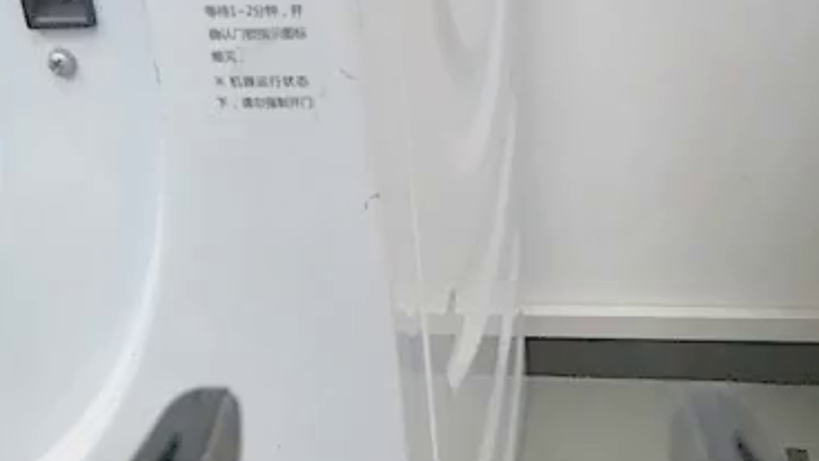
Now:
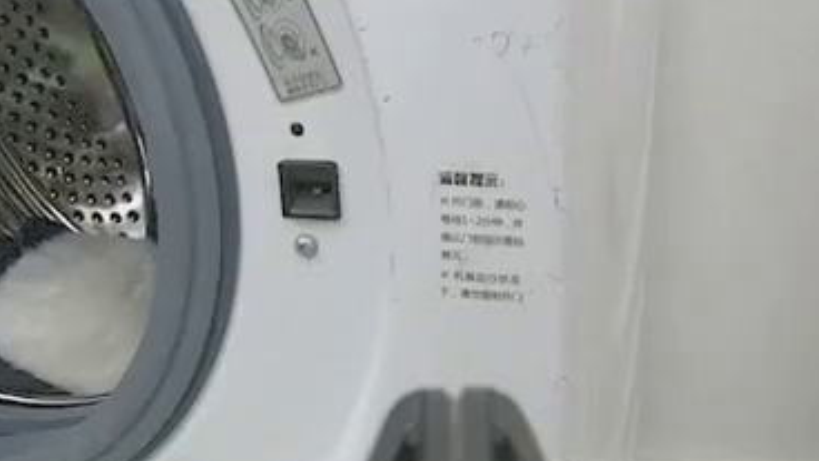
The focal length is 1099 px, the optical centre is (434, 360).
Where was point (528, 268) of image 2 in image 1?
[316, 65]
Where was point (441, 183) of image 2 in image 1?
out of view
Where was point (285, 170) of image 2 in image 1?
out of view
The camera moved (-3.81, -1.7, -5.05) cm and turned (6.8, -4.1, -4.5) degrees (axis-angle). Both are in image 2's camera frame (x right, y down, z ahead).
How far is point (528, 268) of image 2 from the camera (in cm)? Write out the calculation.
Match in image 1: (316, 65)
Lens distortion: small
Corrected for the turn = (316, 65) rotated by (-6.8, 4.1, 4.5) degrees = (415, 197)
Parallax in x = 415 - 528 = -113 px
Pixels from centre = 415 - 434 = -19 px
Depth = (focal length × move right - pixels from centre × move ahead) / parallax = (1099 × (-3.81) - (-19) × (-5.05)) / (-113) = (-4187.19 - 95.95) / (-113) = -4283.14 / (-113) = 37.9 cm
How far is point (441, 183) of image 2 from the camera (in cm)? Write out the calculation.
Match in image 1: out of view, so can't triangulate
Estimated depth ≈ 37.1 cm
